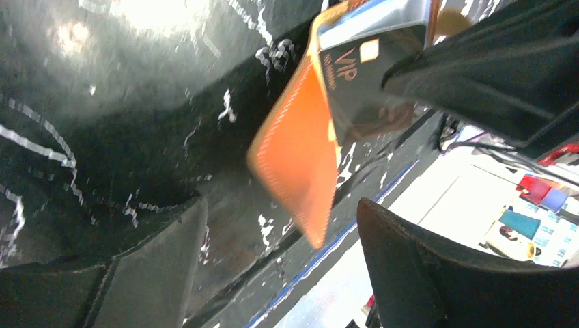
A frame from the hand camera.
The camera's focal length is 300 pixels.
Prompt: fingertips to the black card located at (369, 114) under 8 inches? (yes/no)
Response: Yes

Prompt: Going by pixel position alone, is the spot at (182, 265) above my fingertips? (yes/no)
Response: No

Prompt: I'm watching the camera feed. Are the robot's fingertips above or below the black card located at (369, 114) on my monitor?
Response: Below

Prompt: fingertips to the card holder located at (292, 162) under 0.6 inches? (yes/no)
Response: No

